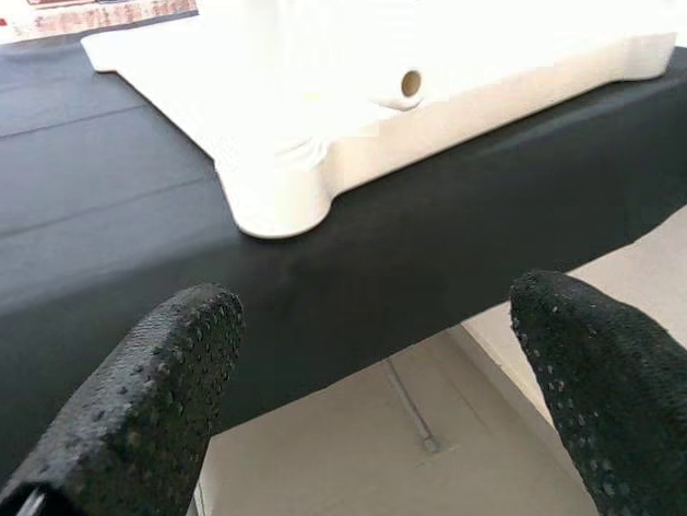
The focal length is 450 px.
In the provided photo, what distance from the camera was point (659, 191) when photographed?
0.317 m

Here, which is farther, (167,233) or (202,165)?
(202,165)

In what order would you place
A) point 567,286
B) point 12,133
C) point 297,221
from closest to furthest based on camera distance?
1. point 567,286
2. point 297,221
3. point 12,133

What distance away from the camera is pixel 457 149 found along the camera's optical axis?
10.44 inches

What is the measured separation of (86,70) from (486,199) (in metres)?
0.541

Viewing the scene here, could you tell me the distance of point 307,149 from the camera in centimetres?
20.4

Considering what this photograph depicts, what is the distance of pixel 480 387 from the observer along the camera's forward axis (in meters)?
0.867

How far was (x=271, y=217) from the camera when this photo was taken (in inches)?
8.25

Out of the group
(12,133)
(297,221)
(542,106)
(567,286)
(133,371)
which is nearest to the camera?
(133,371)

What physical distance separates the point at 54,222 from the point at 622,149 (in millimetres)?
359

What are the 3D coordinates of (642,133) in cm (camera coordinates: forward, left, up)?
(29.5, -20.2, 8.4)

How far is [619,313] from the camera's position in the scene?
0.237 ft

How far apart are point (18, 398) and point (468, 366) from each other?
2.683 ft

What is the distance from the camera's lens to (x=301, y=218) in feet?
0.701

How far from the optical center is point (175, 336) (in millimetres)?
72

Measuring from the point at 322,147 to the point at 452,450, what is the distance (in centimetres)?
75.2

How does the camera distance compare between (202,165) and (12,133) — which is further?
(12,133)

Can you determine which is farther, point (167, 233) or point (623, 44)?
point (623, 44)

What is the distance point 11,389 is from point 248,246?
0.399ft

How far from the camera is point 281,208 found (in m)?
0.207

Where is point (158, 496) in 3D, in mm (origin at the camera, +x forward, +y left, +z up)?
(64, 27, -35)

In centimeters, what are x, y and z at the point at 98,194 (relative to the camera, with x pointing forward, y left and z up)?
(28.4, 15.6, 4.1)

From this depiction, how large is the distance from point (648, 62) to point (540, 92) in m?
0.098
